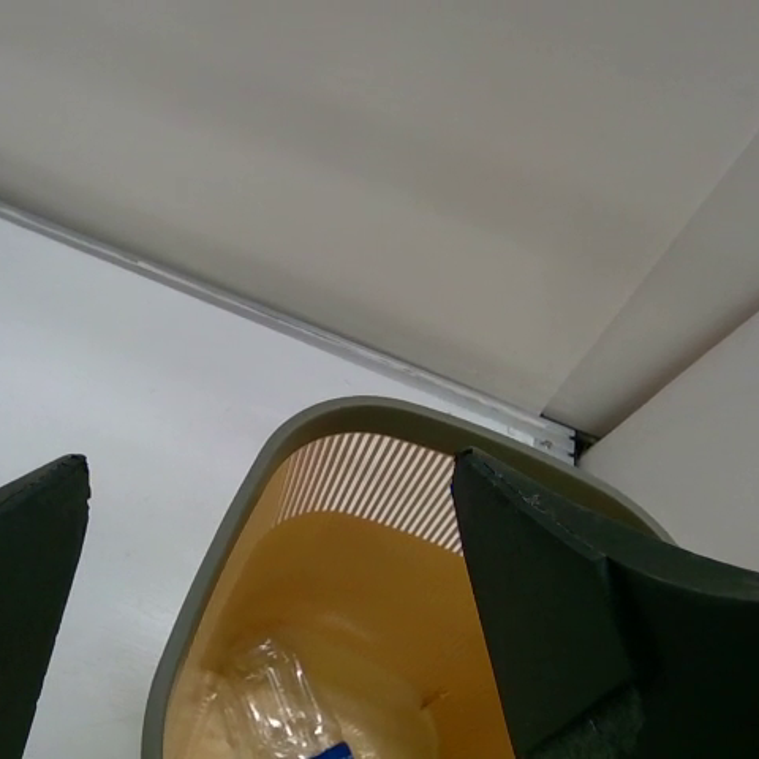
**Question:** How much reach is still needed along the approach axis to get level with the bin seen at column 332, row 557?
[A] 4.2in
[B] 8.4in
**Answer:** [A]

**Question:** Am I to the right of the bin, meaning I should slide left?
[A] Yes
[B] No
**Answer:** [B]

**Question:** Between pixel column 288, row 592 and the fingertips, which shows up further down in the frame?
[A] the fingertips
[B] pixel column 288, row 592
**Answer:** [B]

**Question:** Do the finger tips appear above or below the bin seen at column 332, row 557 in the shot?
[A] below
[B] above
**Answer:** [B]

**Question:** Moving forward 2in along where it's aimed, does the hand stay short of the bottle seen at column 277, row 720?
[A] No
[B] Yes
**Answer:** [A]

